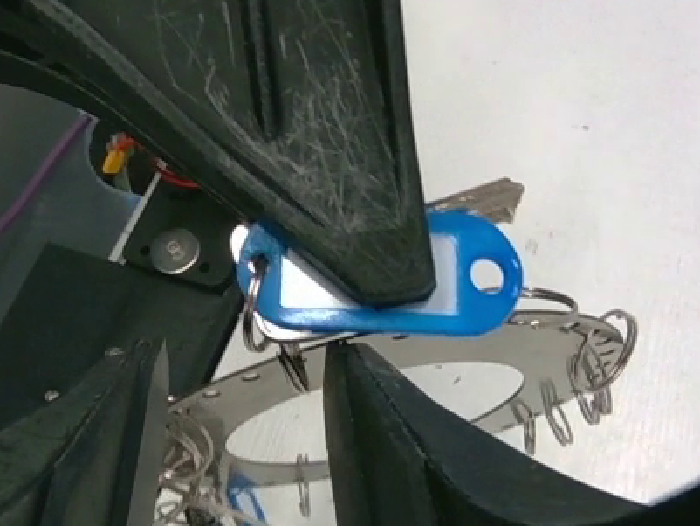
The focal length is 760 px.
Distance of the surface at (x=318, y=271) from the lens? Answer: 13.0 cm
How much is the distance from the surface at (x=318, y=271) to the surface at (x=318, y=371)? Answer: 2.5 cm
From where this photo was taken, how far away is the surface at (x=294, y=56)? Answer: 12.7 cm
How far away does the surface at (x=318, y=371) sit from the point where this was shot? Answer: 14.6 cm
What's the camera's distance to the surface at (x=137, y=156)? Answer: 46.9 cm
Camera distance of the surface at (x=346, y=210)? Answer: 12.5 cm
